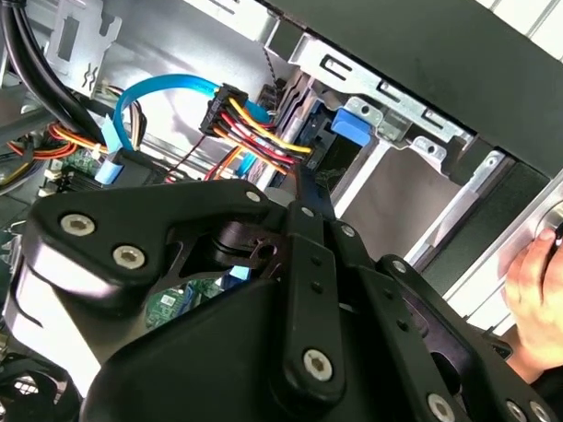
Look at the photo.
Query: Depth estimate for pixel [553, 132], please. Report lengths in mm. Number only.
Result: 145
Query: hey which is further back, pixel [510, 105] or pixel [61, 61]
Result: pixel [61, 61]
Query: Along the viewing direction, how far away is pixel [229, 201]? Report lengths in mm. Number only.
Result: 106
